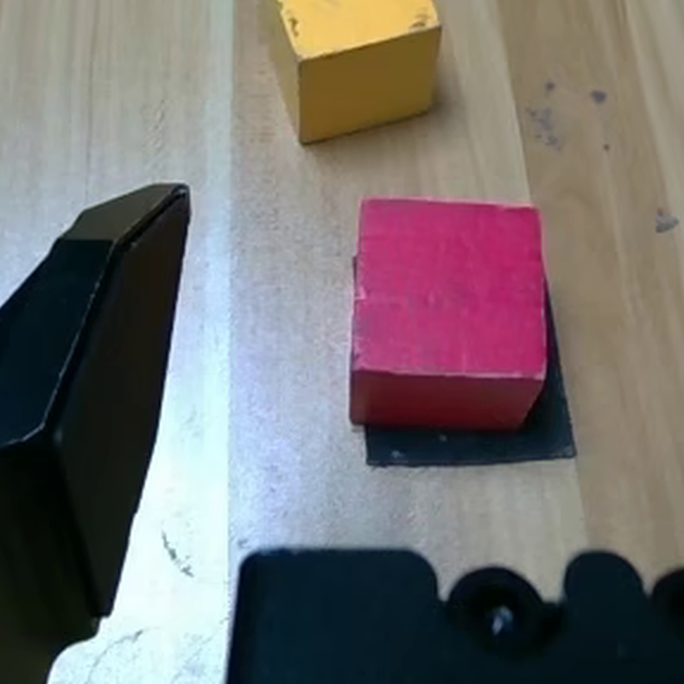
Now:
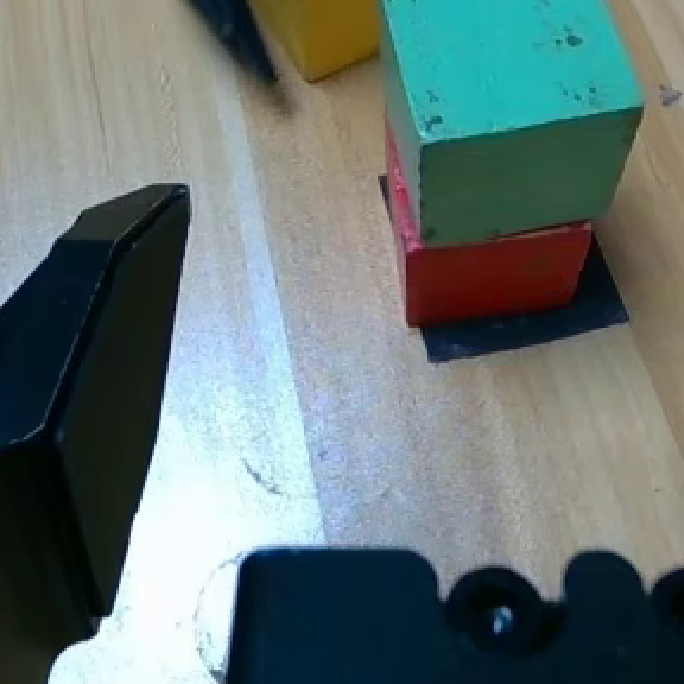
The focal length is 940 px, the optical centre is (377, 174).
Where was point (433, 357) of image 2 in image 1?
[371, 460]
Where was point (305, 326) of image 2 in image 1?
[250, 404]
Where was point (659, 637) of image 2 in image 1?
on the gripper
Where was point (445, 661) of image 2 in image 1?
on the gripper
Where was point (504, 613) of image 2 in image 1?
on the gripper
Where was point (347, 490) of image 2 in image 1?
hidden
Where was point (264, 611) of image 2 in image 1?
on the gripper
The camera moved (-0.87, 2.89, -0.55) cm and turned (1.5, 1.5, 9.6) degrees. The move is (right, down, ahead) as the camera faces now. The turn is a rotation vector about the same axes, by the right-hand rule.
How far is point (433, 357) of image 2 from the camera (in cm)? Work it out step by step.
Match in image 1: (371, 460)
Lens distortion: small
With the camera's turn undone = (371, 460) rotated by (-1.5, -1.5, -9.6) degrees = (397, 486)
Parallax in y = 486 - 357 = 129 px
Pixels from centre = 486 - 174 = 312 px
Depth = (focal length * move down - pixels from centre * move ahead) / parallax = (940 * 2.89 - 312 * (-0.55)) / 129 = (2716.6 - (-171.6)) / 129 = 2888.2 / 129 = 22.4 cm
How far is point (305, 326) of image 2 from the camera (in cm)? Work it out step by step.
Match in image 1: (250, 404)
Lens distortion: small
With the camera's turn undone = (250, 404) rotated by (-1.5, -1.5, -9.6) degrees = (267, 451)
Parallax in y = 451 - 326 = 125 px
Pixels from centre = 451 - 174 = 277 px
Depth = (focal length * move down - pixels from centre * move ahead) / parallax = (940 * 2.89 - 277 * (-0.55)) / 125 = (2716.6 - (-152.35)) / 125 = 2868.95 / 125 = 23.0 cm
